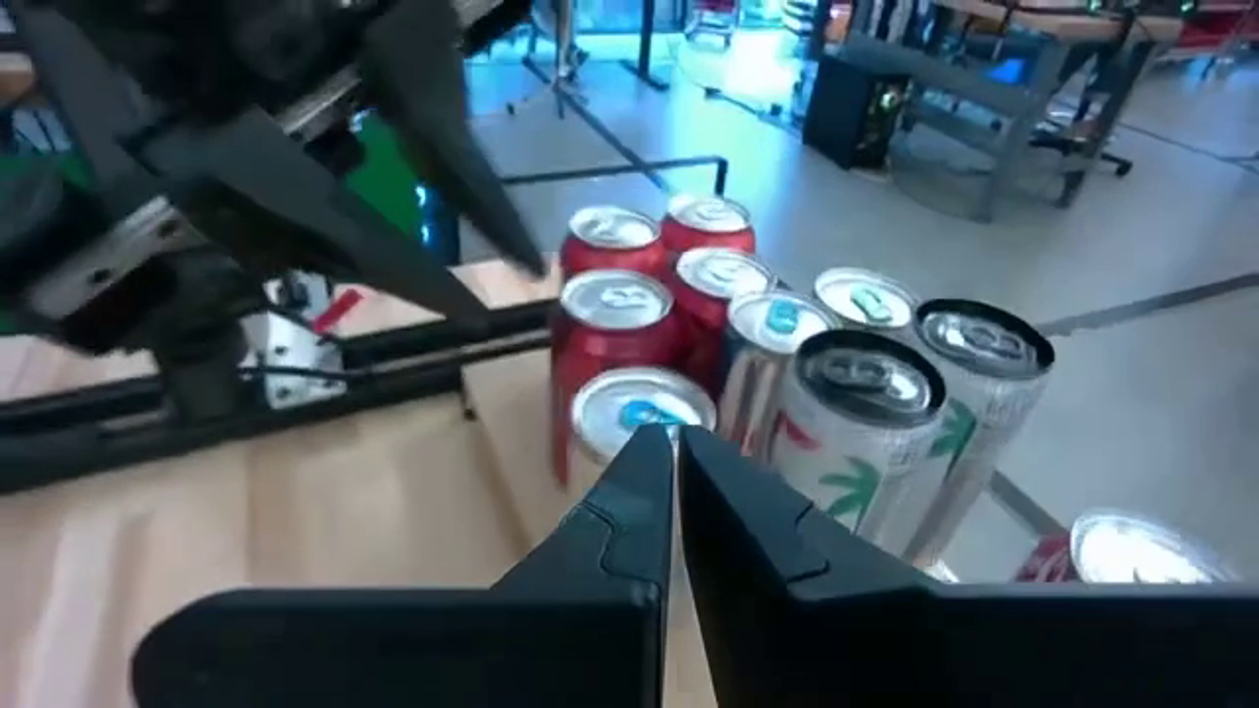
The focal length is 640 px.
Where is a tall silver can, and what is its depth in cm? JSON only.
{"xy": [862, 386], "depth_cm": 22.3}
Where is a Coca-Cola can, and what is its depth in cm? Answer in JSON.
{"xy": [614, 235], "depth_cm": 37.1}
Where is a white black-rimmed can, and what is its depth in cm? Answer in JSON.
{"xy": [990, 353], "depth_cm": 24.5}
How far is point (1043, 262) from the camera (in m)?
2.592
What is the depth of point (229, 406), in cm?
43.5
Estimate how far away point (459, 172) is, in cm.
17.0
